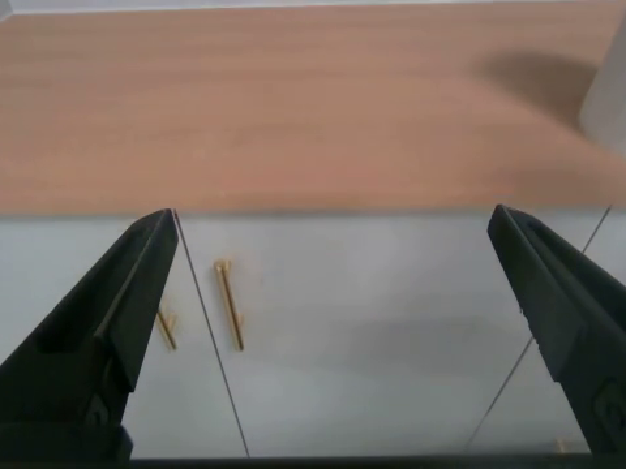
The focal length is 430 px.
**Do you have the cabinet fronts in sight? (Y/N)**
Y

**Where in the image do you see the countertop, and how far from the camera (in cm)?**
(278,106), 45.7cm

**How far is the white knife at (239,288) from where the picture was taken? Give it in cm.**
not in this picture

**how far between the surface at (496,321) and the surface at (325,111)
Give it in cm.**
30.4cm

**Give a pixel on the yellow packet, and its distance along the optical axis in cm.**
no yellow packet visible

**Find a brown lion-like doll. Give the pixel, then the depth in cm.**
brown lion-like doll not visible

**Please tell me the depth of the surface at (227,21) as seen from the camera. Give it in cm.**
70.6cm

